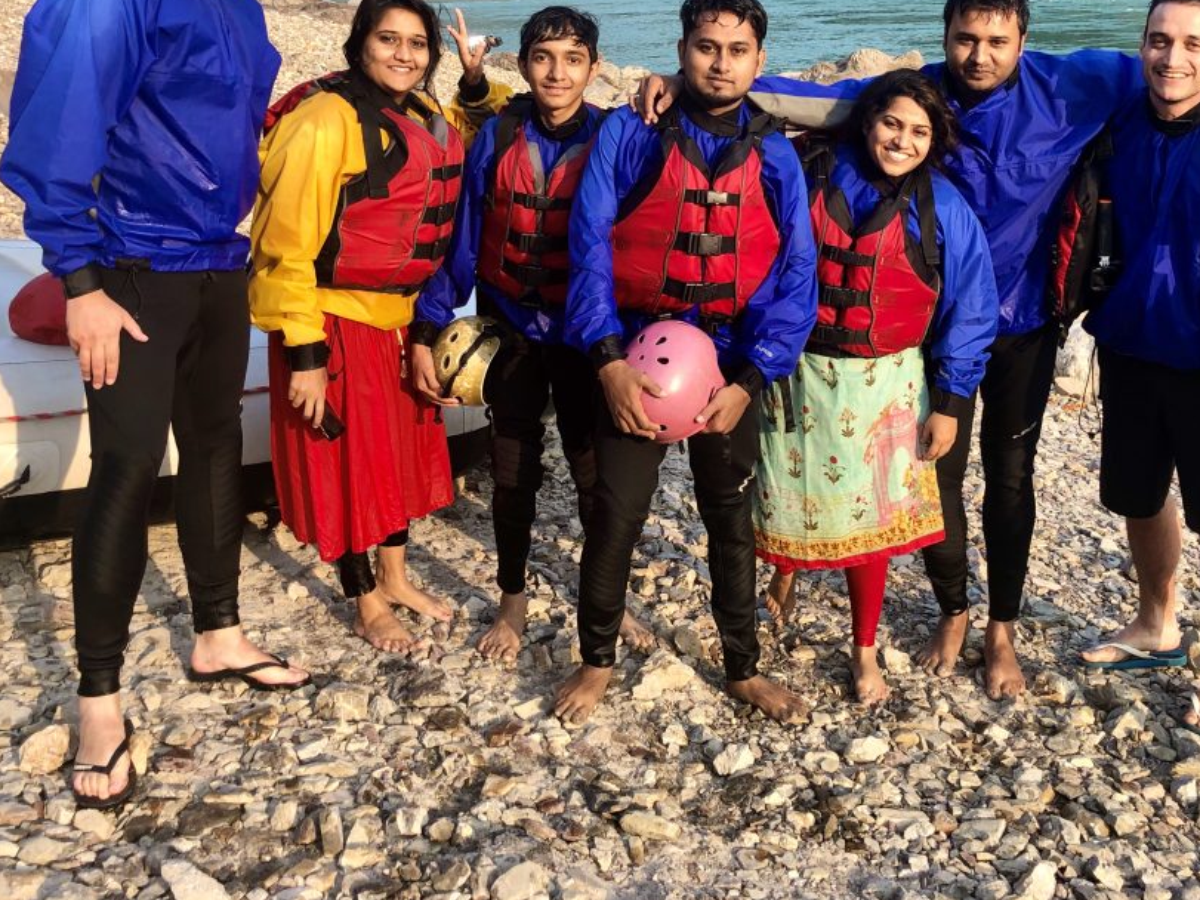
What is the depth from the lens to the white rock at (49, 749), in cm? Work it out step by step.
Edges: (18, 749), (72, 749)
True size across the view ≈ 13.2 cm
Size in pixels = 72 - 18 = 54 px
Focal length ≈ 1120 px
Distance = focal length · true size / size in pixels = 1120 · 13.2 / 54 = 273.8 cm
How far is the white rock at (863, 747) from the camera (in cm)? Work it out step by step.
Edges: (843, 753), (889, 746)
True size across the view ≈ 12.5 cm
Size in pixels = √((889 - 843)² + (753 - 746)²) = 47 px
Distance = focal length · true size / size in pixels = 1120 · 12.5 / 47 = 297.9 cm
